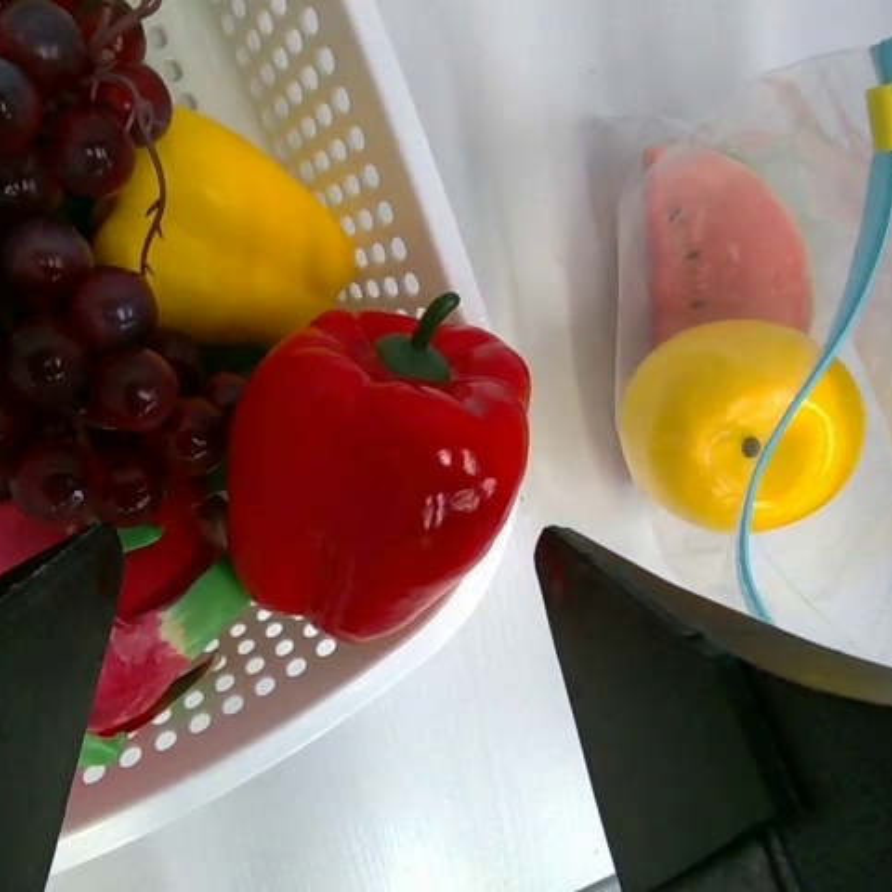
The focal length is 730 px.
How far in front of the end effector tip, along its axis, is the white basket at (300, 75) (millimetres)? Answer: 156mm
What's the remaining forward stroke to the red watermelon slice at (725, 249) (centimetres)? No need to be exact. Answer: 18cm
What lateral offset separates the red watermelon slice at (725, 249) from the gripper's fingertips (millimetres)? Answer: right 162mm
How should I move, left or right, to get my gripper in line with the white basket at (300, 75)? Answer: left
